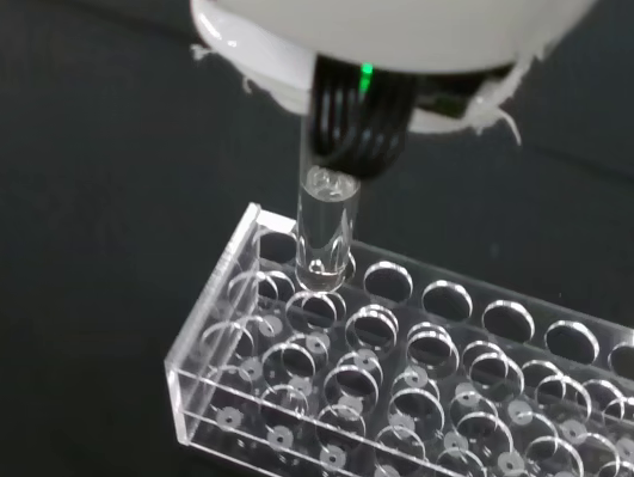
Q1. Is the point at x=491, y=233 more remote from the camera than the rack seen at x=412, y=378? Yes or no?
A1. Yes.

